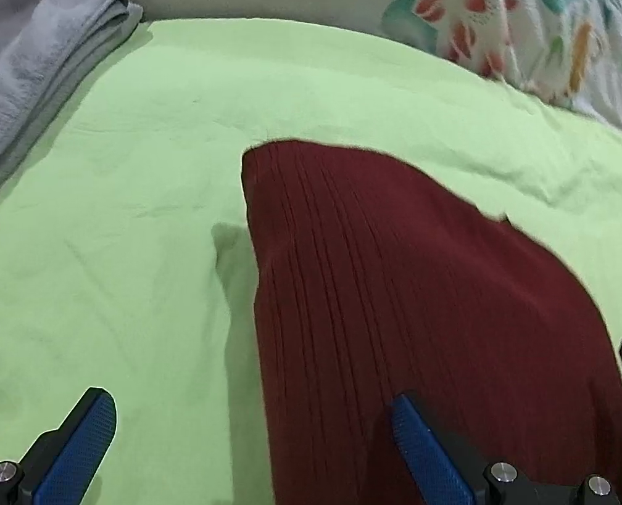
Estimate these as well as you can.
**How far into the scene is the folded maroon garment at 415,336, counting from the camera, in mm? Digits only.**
143

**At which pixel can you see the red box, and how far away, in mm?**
Not in this picture

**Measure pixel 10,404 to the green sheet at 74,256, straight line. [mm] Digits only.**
104

